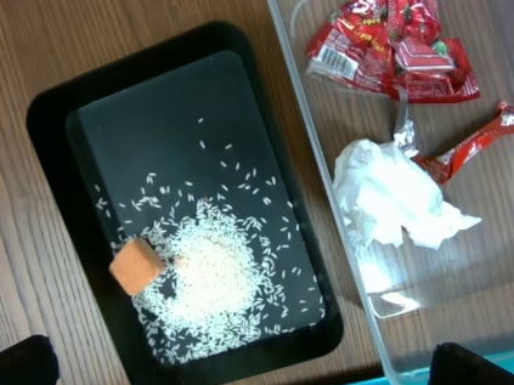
Q: Left or right: which way must the jaws travel to line up with the black tray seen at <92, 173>?
A: Left.
Q: My fingers vs the red wrapper seen at <379, 27>: how far apart, left to right (mm)?
A: Right: 101mm.
Q: Looking down the gripper's axis, how far ahead of the tips is the black tray (mm)?
A: Approximately 257mm.
Q: Hand frame: the red wrapper seen at <379, 27>'s up/down offset from the tool axis (mm)?
A: Up: 72mm.
Q: If the end effector travels 200mm straight along where it's pointed, does it stop short of the red wrapper seen at <379, 27>? Write 1 for yes and 0 for no.
A: 1
